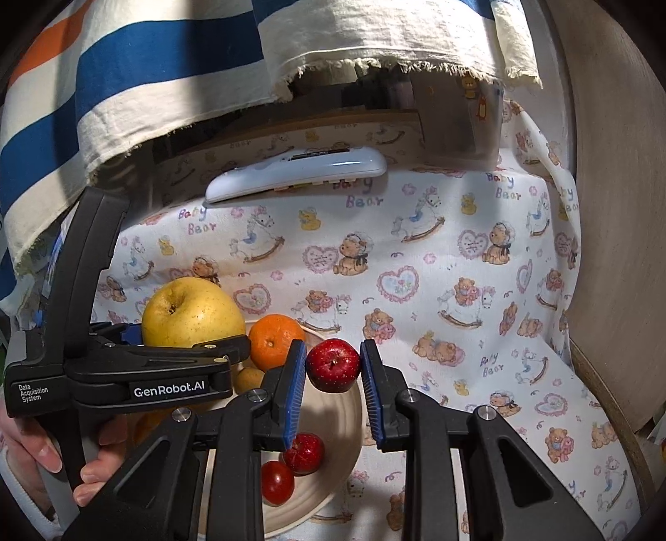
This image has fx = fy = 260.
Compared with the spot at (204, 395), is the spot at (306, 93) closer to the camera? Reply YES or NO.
NO
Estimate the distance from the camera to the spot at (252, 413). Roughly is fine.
3 in
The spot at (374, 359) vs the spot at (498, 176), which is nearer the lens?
The spot at (374, 359)
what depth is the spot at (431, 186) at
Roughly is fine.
7 in
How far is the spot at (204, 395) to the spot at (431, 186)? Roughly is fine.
8 in
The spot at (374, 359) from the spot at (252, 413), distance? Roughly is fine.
2 in
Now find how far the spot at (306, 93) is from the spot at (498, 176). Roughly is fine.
16 in
